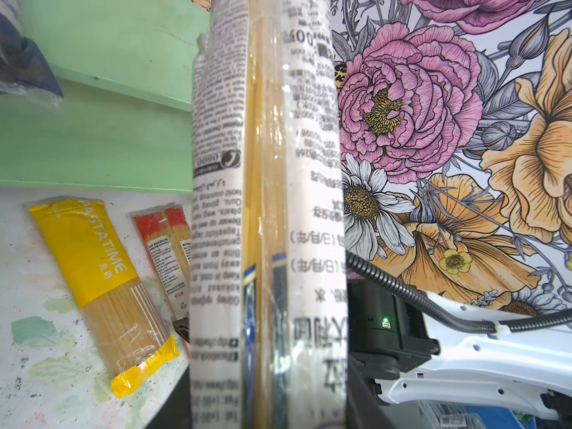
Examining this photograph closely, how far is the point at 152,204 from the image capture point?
44.5cm

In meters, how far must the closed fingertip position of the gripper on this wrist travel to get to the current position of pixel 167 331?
0.359

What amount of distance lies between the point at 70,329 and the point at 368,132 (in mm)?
704

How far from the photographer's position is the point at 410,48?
55.3cm

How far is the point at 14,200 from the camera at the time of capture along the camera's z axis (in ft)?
1.055

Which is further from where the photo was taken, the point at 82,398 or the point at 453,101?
the point at 453,101

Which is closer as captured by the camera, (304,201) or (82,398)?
(304,201)

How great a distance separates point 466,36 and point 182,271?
686 millimetres

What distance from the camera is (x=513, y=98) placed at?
0.481 meters

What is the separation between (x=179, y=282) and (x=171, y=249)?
2.11 inches

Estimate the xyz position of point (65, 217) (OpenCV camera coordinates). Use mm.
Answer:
(-320, 4, 329)

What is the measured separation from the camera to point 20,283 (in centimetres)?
29.2

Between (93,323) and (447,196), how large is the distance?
70.7 cm

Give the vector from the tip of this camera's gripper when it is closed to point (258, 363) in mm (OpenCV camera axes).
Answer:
(1, -15, -38)

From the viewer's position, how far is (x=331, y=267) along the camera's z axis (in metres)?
0.064

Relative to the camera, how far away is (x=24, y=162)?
0.245m

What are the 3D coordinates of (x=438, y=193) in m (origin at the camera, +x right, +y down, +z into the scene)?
(0.356, -0.046, 0.592)

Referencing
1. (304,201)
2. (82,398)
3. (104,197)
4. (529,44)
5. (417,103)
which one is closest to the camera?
(304,201)

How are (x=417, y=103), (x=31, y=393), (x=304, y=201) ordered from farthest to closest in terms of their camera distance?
(x=417, y=103) → (x=31, y=393) → (x=304, y=201)

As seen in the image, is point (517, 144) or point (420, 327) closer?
point (420, 327)

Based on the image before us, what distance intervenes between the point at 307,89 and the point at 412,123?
608 mm

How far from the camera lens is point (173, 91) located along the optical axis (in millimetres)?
223

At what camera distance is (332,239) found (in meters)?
0.067

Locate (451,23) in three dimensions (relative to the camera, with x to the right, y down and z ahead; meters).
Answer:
(0.335, -0.365, 0.503)

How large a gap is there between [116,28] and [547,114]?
67.6 cm

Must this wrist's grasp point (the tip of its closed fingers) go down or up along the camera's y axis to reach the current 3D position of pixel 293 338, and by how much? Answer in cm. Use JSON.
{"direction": "up", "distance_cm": 2.1}

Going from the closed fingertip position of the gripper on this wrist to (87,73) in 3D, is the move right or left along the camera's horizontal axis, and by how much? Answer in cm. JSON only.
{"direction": "left", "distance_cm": 14.8}
